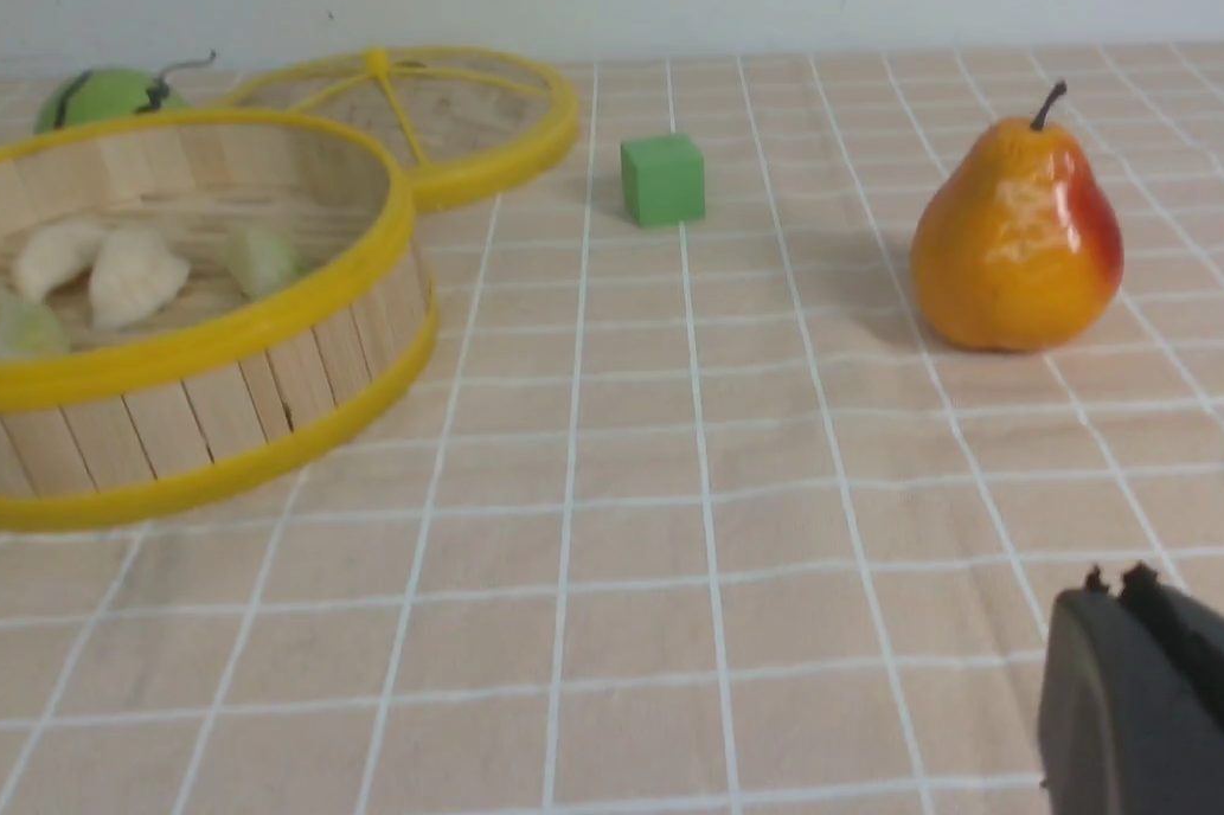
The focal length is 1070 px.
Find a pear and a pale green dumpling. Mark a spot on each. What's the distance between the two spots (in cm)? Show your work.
Pear: pixel (1019, 236), depth ≈ 39.1 cm
Pale green dumpling: pixel (261, 256), depth ≈ 42.3 cm
Gap in the image plane ≈ 28.8 cm
Depth gap = 42.3 - 39.1 = 3.2 cm
Straight-line distance = sqrt(gap in the image plane^2 + depth gap^2) = sqrt(28.8^2 + 3.2^2) = 29.0 cm
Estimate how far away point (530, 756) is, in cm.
29.3
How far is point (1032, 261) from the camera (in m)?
0.392
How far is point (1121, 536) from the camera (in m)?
0.348
